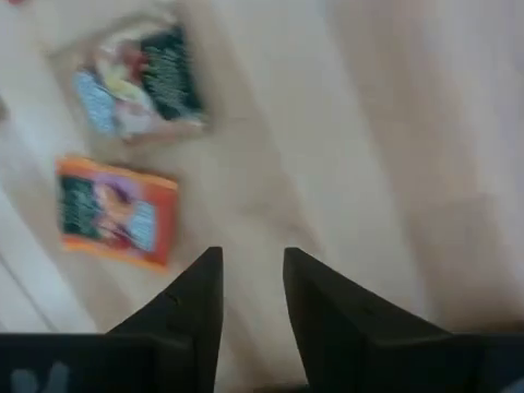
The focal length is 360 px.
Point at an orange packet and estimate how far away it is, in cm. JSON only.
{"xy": [118, 213], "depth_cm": 22.1}
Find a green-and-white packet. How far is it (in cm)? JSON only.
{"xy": [137, 85], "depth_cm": 18.4}
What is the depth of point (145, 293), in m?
0.243
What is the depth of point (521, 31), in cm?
14.4
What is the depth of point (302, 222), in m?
0.198
